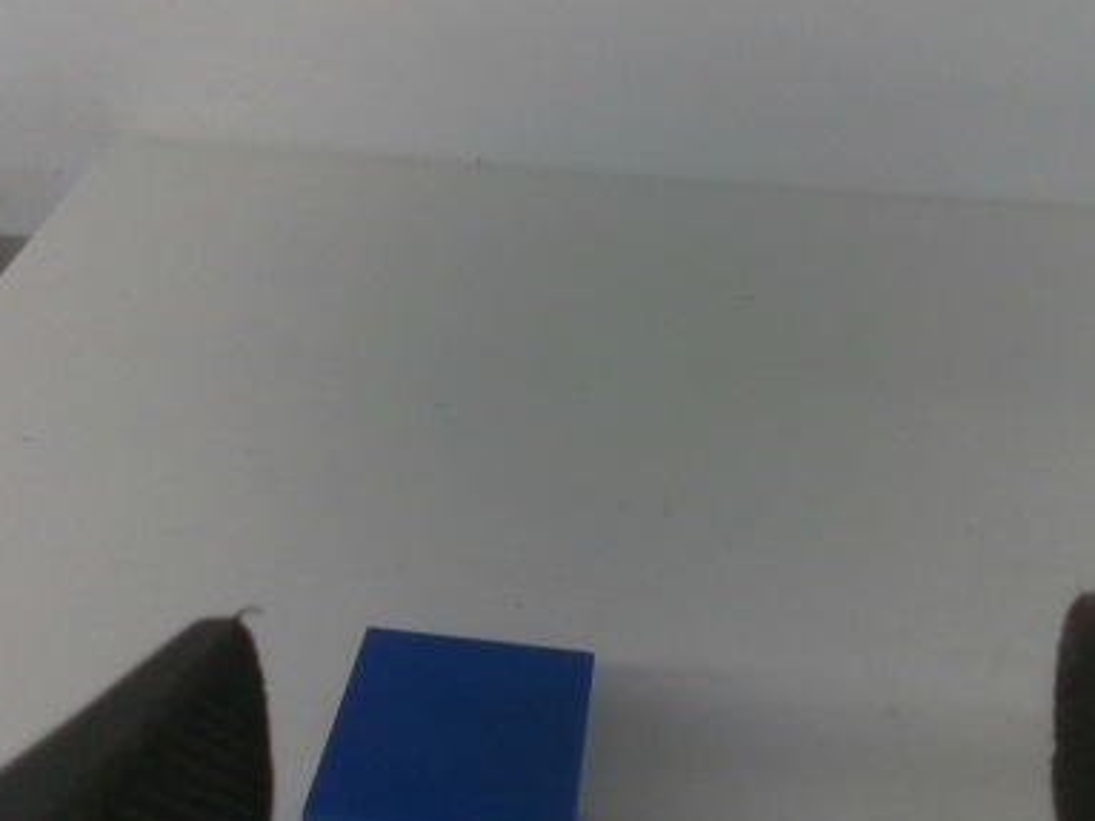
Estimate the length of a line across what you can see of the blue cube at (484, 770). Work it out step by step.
Real size ≈ 5.0 cm
Edge pixels: (325, 753), (578, 781)
Apparent size = sqrt((578 - 325)^2 + (781 - 753)^2) = 255 px
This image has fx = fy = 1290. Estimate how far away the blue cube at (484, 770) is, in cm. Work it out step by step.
Distance from the camera = focal length * real size / apparent size = 1290 * 5.0 / 255 = 25.3 cm
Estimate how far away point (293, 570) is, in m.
0.374
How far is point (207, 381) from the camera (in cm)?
45.0
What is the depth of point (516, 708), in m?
0.268
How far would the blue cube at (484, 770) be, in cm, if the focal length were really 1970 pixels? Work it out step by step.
Distance from the camera = focal length * real size / apparent size = 1970 * 5.0 / 255 = 38.6 cm
